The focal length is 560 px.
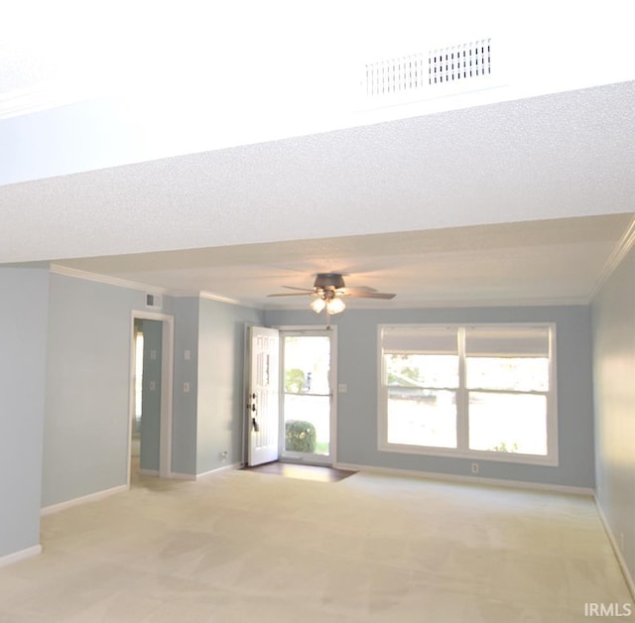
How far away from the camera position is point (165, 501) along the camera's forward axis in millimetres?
5785

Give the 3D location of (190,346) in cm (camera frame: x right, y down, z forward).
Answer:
(-159, 44, 698)

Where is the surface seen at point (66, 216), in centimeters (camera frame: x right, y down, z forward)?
(-107, -40, 237)

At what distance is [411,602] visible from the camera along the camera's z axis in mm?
3486

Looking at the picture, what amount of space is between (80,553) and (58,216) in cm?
302

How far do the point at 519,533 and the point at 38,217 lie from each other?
15.1 ft

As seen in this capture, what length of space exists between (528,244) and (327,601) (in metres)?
2.68

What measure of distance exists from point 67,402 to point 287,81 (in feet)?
15.9

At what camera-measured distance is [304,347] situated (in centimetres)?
847

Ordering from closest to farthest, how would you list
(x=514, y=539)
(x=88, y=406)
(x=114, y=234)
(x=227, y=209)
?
1. (x=227, y=209)
2. (x=114, y=234)
3. (x=514, y=539)
4. (x=88, y=406)

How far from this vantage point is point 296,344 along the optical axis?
28.0 ft

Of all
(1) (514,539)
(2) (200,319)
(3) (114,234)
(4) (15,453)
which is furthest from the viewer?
(2) (200,319)

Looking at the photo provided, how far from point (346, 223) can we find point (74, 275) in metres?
4.00

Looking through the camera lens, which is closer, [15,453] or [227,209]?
[227,209]

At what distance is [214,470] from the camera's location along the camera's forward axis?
717 centimetres

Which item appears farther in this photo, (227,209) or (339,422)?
(339,422)

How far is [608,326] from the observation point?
15.7ft

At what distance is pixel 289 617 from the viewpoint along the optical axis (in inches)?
128

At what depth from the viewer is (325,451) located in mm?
8102

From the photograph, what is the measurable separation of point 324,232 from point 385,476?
540cm

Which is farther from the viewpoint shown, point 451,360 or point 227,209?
point 451,360

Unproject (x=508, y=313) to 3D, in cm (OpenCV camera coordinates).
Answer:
(245, 3, 712)

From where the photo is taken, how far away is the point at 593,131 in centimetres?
137
